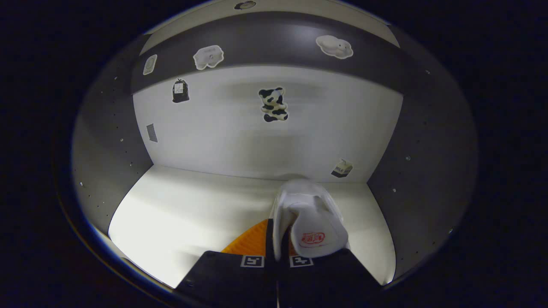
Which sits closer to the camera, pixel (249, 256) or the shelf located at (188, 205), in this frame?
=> Pixel (249, 256).
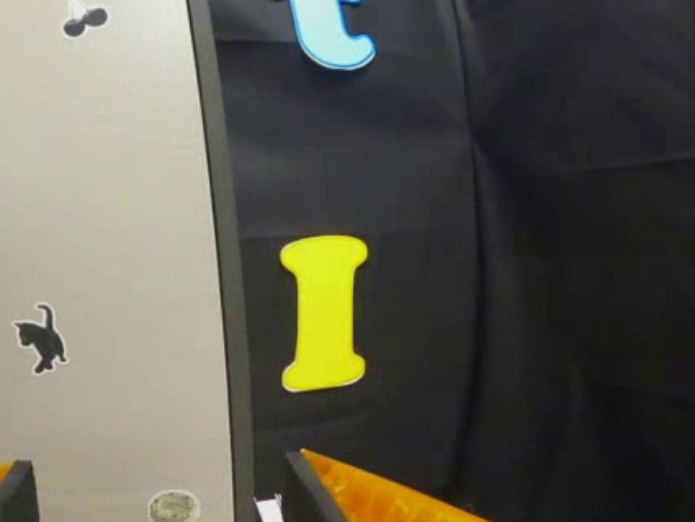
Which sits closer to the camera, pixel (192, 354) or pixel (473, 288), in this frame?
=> Pixel (192, 354).
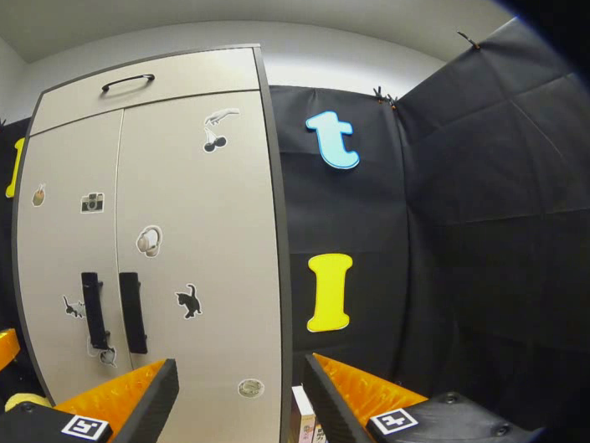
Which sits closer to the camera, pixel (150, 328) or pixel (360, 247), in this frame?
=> Pixel (150, 328).
